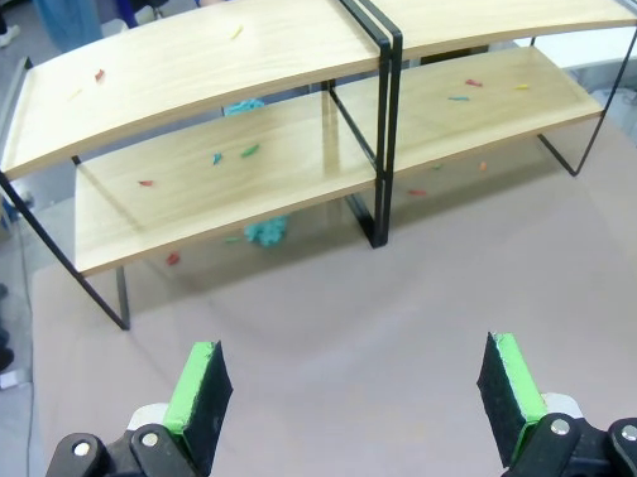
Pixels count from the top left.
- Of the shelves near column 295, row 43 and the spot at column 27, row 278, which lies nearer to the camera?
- The shelves near column 295, row 43
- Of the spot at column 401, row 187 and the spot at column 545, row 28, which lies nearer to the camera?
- The spot at column 545, row 28
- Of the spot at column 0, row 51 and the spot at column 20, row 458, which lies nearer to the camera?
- The spot at column 20, row 458
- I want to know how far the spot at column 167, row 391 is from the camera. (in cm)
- 59.6 centimetres
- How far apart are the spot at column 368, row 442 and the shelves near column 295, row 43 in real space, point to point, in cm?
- 48.0 centimetres
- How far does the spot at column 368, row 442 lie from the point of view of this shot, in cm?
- 54.5 centimetres
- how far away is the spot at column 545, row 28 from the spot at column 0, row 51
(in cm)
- 424.2 centimetres
